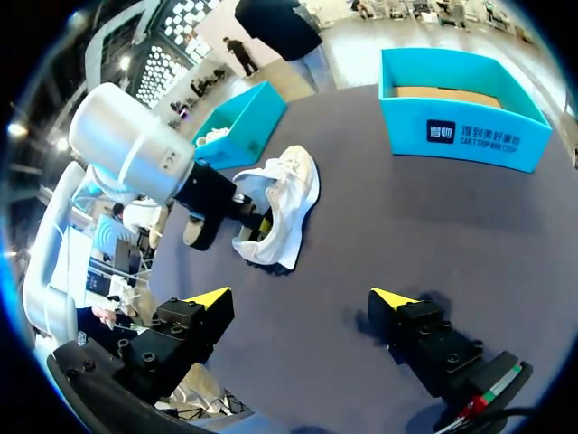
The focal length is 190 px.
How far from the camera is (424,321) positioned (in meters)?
0.062

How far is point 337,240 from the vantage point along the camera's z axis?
34.7 cm

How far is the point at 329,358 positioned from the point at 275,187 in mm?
315

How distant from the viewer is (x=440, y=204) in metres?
0.271

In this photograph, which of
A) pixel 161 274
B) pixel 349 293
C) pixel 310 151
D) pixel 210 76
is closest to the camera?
pixel 349 293

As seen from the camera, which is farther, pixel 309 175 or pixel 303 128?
pixel 303 128

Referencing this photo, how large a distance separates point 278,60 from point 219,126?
5.264 metres

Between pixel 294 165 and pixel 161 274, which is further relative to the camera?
pixel 161 274

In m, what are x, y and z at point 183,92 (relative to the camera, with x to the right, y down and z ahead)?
(-4.351, -4.774, 4.759)

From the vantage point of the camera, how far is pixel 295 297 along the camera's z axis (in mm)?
340

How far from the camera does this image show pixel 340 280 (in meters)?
0.314

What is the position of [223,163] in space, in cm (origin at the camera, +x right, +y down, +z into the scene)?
(-28.7, -21.6, 63.1)

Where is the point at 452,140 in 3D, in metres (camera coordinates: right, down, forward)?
(0.276, -0.150, 0.243)

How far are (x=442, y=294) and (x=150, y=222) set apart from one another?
2.197 meters

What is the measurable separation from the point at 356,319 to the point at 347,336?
3.4cm

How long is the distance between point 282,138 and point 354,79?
2.363 metres

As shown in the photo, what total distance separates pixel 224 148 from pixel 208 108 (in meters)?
5.347

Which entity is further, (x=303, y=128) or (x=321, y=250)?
(x=303, y=128)

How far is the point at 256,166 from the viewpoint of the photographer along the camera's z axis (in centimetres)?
57.1

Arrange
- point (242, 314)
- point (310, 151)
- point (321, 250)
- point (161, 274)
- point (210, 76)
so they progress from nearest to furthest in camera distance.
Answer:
1. point (321, 250)
2. point (242, 314)
3. point (310, 151)
4. point (161, 274)
5. point (210, 76)

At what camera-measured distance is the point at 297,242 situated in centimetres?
36.8

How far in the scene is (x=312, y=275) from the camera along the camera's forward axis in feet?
1.123

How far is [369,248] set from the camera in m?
0.311
